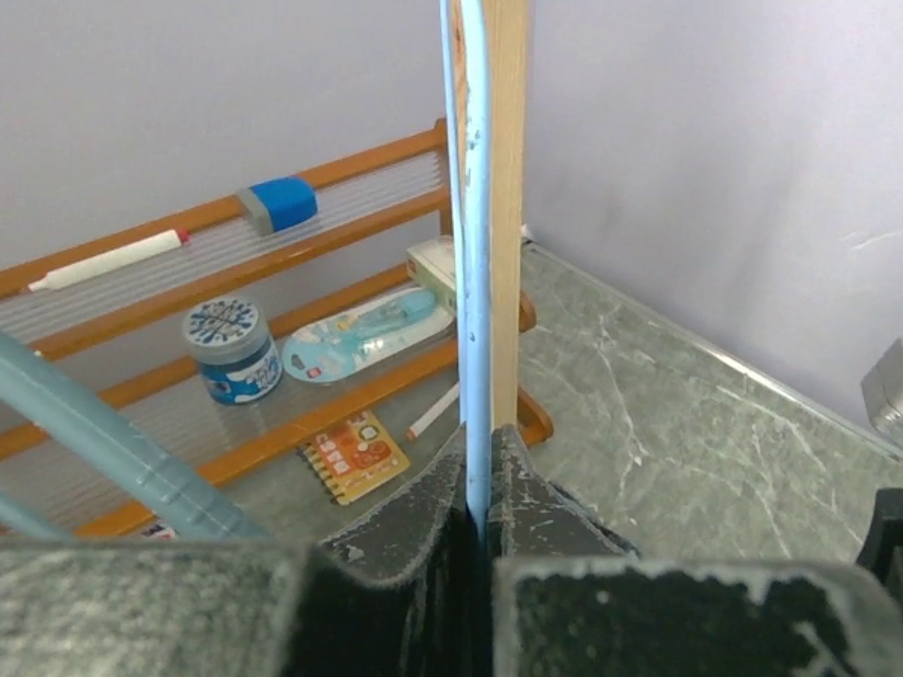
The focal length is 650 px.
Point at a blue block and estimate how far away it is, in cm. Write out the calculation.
Pixel: (279, 204)
Endpoints: (247, 215), (314, 190)
Apparent size = √((314 − 247)² + (215 − 190)²) = 72 px
Actual size ≈ 5.3 cm
Depth = focal length × actual size ÷ apparent size = 650 × 5.3 ÷ 72 = 47.8 cm
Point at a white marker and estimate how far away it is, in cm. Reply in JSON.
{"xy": [106, 261], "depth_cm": 45.7}
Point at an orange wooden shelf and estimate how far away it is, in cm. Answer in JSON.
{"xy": [362, 160], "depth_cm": 56.7}
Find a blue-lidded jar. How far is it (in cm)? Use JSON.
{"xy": [229, 347], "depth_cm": 51.3}
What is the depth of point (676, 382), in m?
0.790
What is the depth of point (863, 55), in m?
0.582
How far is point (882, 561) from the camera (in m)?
0.234
